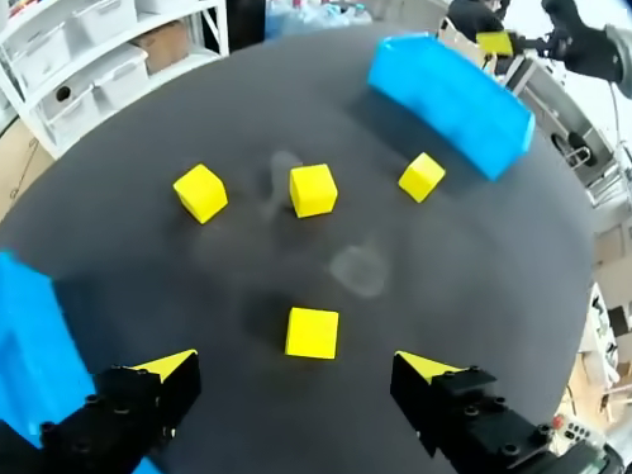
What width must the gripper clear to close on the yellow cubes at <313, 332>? 0.031 m.
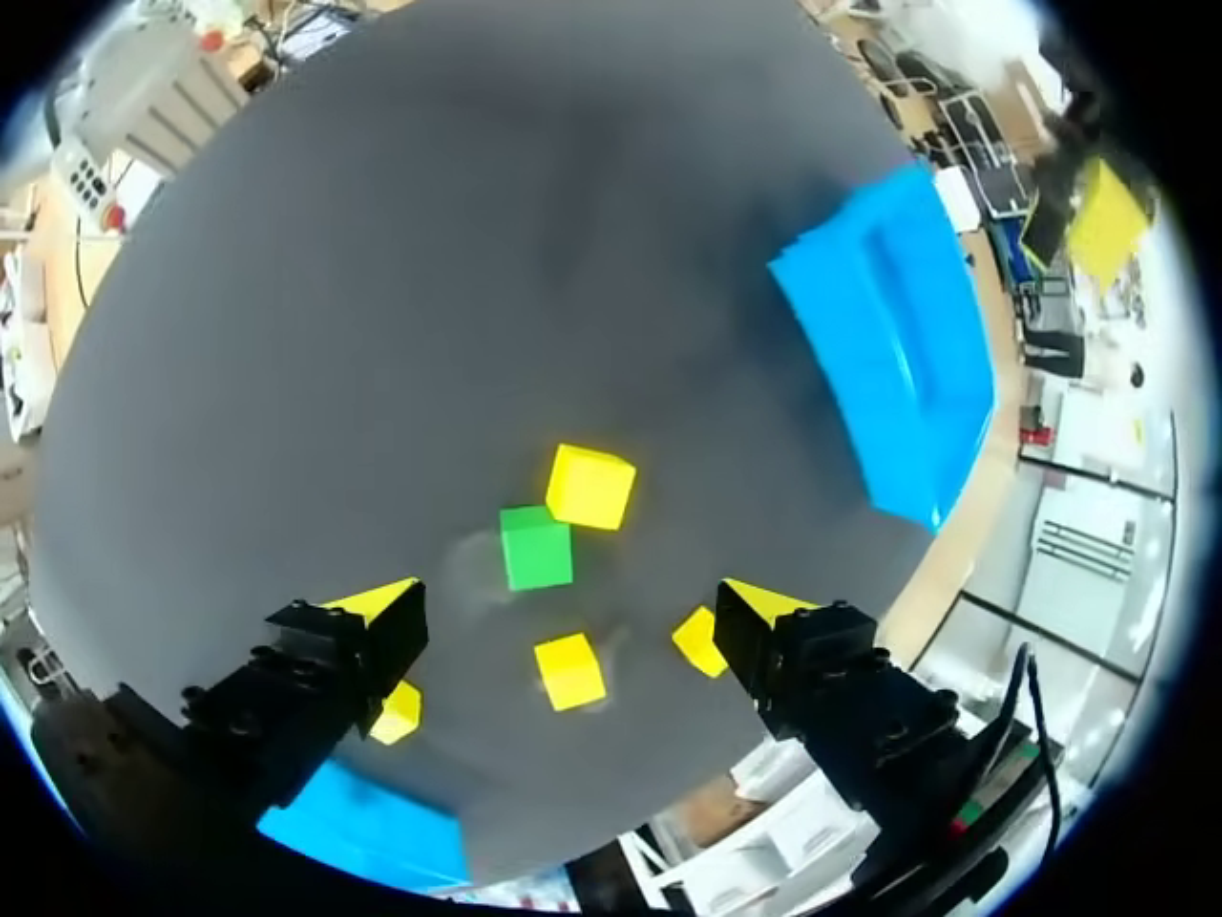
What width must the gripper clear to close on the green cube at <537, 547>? 0.030 m.
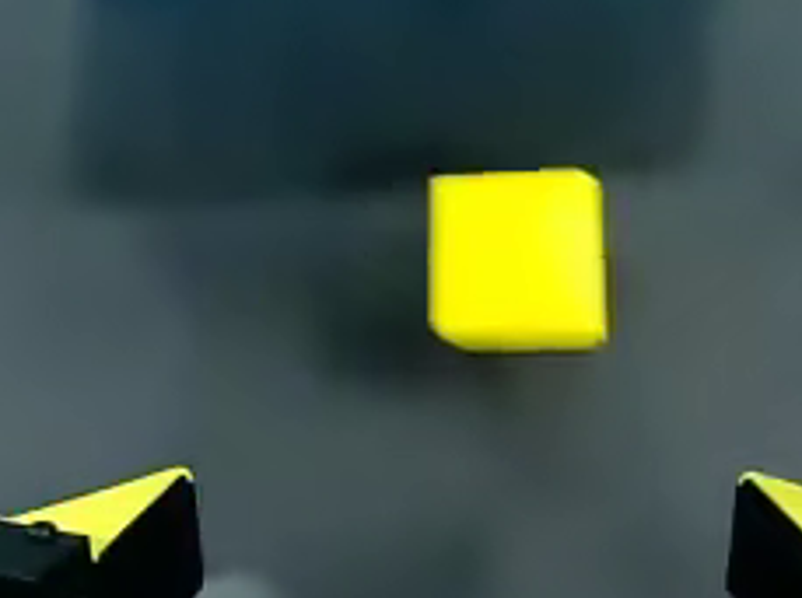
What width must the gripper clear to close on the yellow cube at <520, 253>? 0.033 m.
